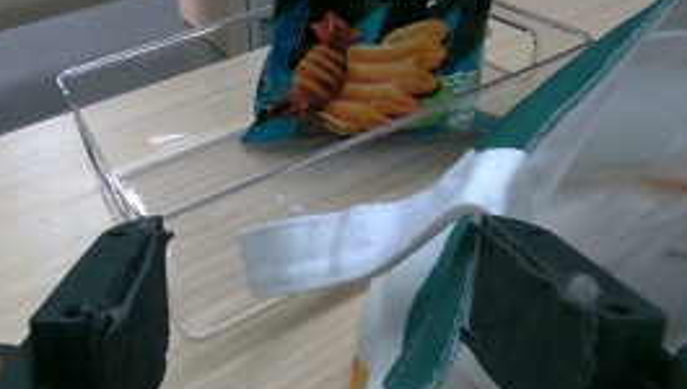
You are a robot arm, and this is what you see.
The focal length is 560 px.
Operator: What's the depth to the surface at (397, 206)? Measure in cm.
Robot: 16.4 centimetres.
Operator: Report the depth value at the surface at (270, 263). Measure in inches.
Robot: 7.0 inches.
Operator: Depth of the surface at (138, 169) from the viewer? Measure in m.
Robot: 0.357 metres.
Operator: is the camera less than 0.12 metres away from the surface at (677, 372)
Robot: Yes.
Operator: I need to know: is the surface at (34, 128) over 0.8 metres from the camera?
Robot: No.
